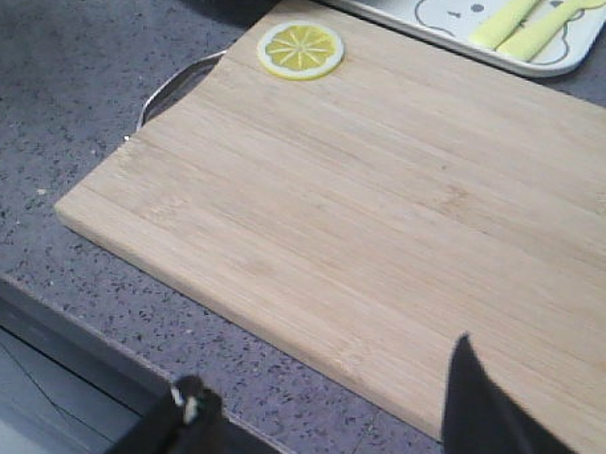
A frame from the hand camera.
Taking depth into account, the point at (131, 444) and the lemon slice near (301, 49) are 380 mm apart.
From where the picture was taken, the lemon slice near (301, 49) is about 437 mm away.
The point at (318, 159) appears at a camera distance of 382 mm.
Of the point at (179, 19) and the point at (256, 99), the more remote from the camera is the point at (179, 19).
Looking at the point at (131, 444) and the point at (519, 32), the camera sits closer to the point at (131, 444).
The depth of the point at (513, 379) is 297 mm.
The vector from the point at (318, 159) to the point at (519, 32) has a length of 191 mm.
The distance between the lens and the point at (361, 377) is 301 mm.
